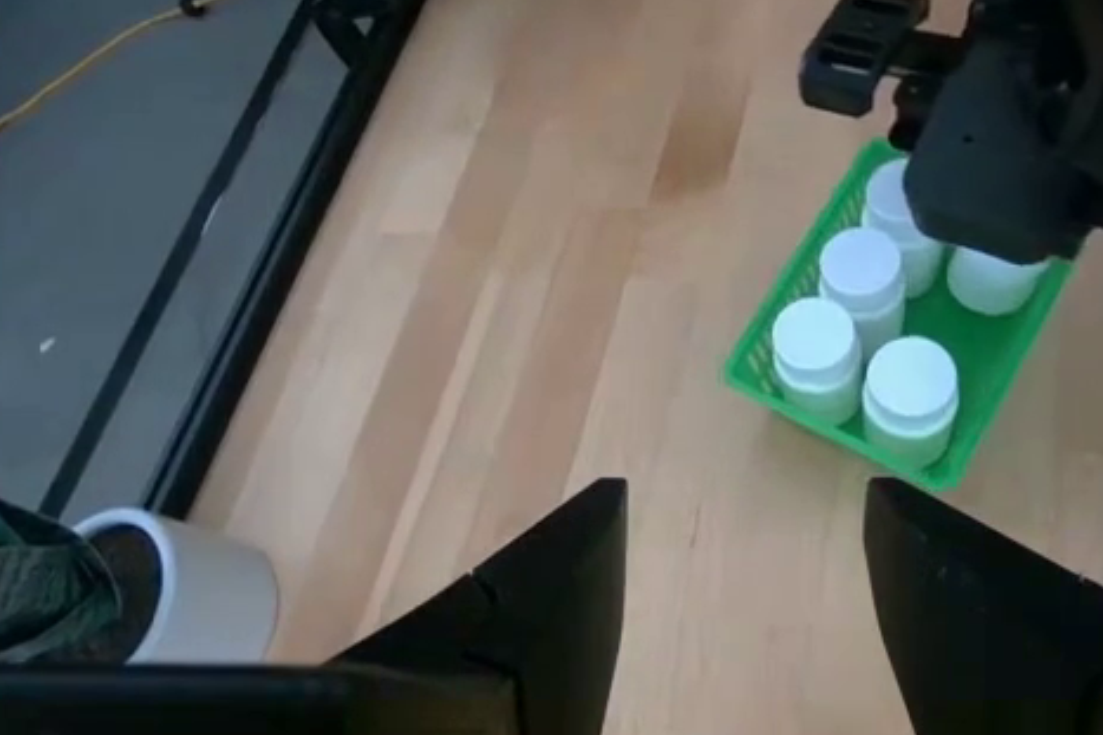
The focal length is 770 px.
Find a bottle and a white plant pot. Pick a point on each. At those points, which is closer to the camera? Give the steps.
Bottle: pixel (816, 343), depth: about 33.4 cm
White plant pot: pixel (216, 596), depth: about 38.7 cm
Comparison: 33.4 < 38.7
Closer: bottle
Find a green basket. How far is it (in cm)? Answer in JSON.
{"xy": [988, 343], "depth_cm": 38.4}
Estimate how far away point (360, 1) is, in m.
0.599
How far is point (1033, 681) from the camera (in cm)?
6.4
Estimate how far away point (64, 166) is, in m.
2.166
